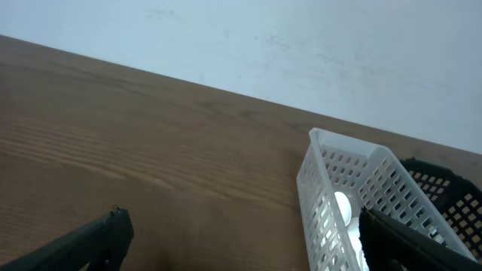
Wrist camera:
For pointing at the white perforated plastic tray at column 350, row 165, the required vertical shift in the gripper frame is down.
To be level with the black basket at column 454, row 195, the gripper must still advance 0.213 m.
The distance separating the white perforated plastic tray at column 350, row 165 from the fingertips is 0.328 m.
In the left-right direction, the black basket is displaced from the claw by 0.313 m to the right.
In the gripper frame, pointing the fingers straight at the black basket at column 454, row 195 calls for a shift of 0.313 m to the right and 0.164 m down.
